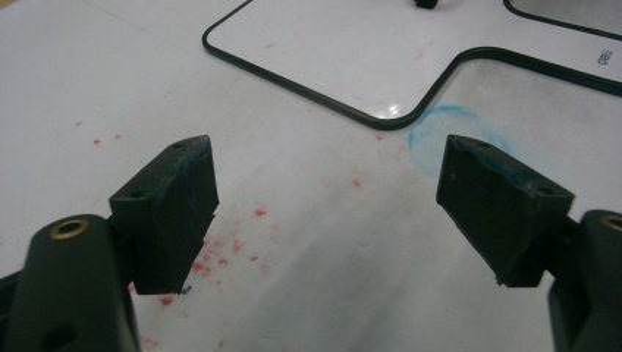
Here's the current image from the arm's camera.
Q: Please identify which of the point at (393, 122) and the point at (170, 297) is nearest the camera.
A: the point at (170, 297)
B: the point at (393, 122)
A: A
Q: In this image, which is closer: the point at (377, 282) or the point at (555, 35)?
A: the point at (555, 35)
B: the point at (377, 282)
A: B
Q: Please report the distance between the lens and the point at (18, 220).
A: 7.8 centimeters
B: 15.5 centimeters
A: B
